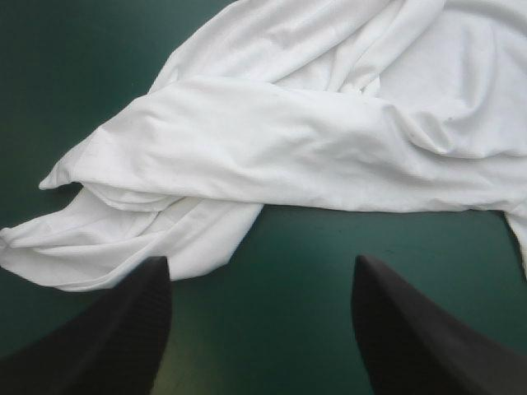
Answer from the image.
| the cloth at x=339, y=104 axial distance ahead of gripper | 24.6 centimetres |
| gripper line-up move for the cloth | 6.8 centimetres to the right, 0.7 centimetres up |
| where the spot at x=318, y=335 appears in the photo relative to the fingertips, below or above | below |
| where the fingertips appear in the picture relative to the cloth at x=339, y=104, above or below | below |
